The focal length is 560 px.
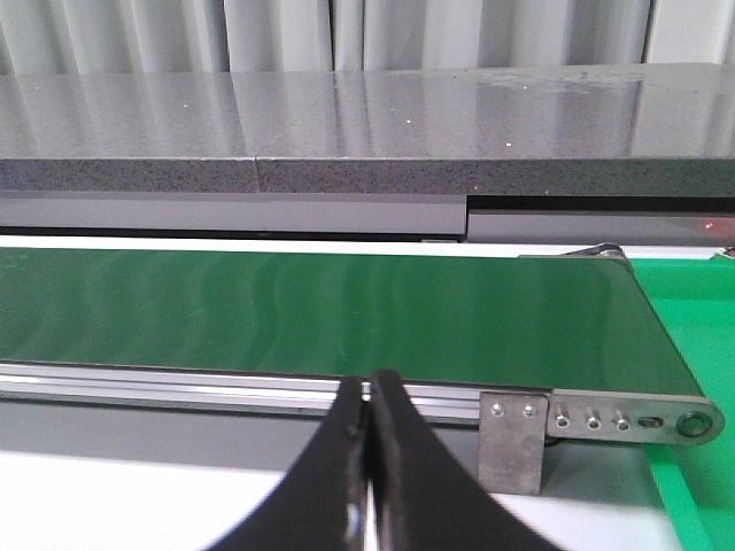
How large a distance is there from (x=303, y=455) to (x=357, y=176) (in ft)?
1.696

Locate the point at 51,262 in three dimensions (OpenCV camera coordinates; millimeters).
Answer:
(-253, -1, 448)

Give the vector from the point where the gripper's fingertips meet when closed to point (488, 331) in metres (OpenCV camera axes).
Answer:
(0.069, 0.008, 0.218)

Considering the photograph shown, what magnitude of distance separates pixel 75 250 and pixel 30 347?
5.50 inches

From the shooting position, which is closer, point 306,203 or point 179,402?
point 179,402

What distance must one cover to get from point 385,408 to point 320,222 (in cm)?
54.1

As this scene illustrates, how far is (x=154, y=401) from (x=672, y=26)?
1.098 metres

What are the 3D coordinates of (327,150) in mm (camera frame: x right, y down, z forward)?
(-48, -122, 608)

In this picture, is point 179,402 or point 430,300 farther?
point 430,300

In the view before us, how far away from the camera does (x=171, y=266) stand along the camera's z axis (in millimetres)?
432

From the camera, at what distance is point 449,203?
598 millimetres

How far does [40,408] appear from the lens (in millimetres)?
395

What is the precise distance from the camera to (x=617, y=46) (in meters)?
1.074

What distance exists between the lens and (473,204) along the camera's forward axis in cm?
60.1

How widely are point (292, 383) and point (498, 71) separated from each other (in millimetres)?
918

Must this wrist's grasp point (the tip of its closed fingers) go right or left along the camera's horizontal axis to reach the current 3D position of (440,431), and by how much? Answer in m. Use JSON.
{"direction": "right", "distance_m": 0.038}

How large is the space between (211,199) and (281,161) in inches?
4.11

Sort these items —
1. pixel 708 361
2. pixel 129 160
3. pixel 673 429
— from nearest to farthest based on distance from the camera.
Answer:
pixel 673 429 → pixel 708 361 → pixel 129 160

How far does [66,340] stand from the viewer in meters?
0.349

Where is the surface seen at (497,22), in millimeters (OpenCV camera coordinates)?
(245, -471, 1104)

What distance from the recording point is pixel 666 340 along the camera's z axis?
0.320 m

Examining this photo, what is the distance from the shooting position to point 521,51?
3.664ft

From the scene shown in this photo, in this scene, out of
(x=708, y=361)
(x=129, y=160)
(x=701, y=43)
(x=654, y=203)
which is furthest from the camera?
(x=701, y=43)

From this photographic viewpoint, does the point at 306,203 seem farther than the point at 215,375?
Yes

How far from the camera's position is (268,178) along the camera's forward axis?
0.600 m

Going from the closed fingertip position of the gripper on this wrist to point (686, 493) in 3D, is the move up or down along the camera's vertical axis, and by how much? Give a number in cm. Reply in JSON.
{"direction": "down", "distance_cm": 7.6}

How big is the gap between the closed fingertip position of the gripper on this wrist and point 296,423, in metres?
0.268
